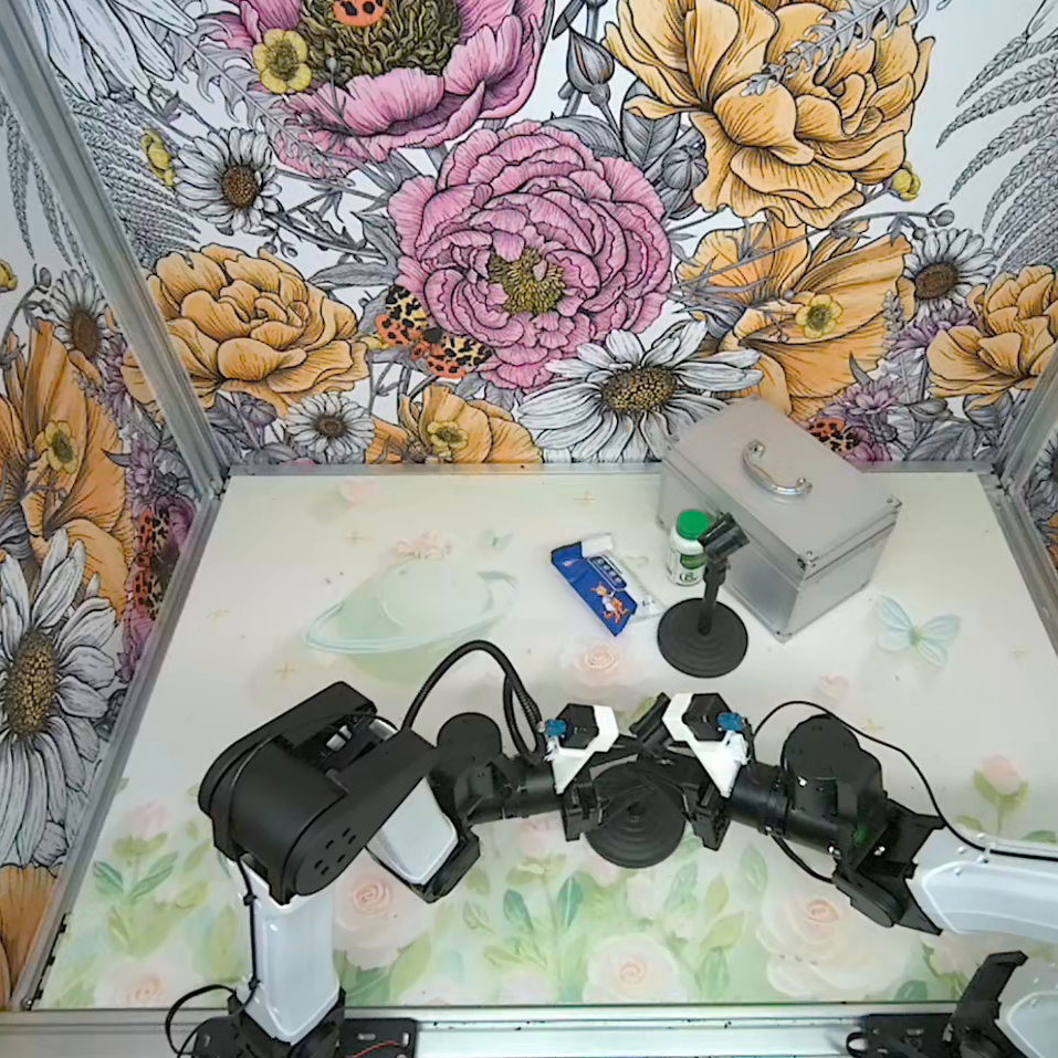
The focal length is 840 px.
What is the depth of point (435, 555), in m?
1.137
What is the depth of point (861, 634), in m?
1.074
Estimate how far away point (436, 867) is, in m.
0.706
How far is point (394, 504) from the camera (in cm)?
120.7
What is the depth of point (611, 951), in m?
0.822
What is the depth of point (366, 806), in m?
0.522
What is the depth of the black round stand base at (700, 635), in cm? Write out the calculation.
Real span ≈ 11.2 cm
Edges: (655, 635), (745, 635)
Apparent span = 745 − 655 = 90 px
Distance = focal length × real span / apparent span = 840 × 11.2 / 90 = 104.5 cm
